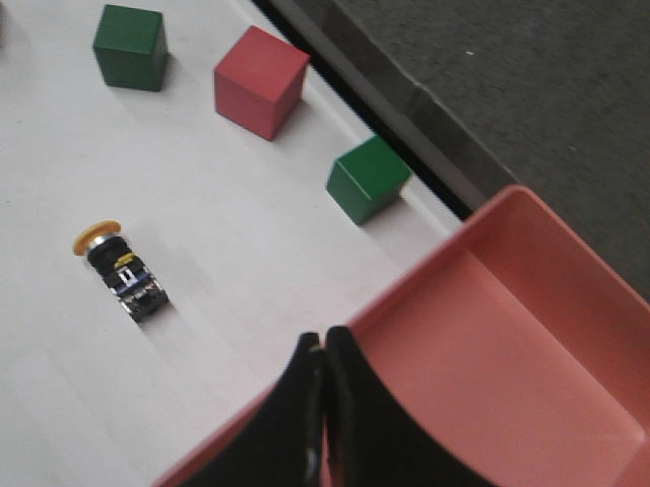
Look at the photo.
Would a 10 cm slot accommodate the green cube at [369, 177] widthwise? (Y/N)
Y

Depth of the pink cube at [260, 73] from the viewer? A rough figure will do. Answer in a sentence.
It's 39 cm away.

Any idea how wide the pink cube at [260, 73] is? A rough figure will do. Tell me briefly.
7 cm or so.

What's the depth to the green cube at [369, 177]? A rough figure will do. Tell me briefly.
38 cm from the camera.

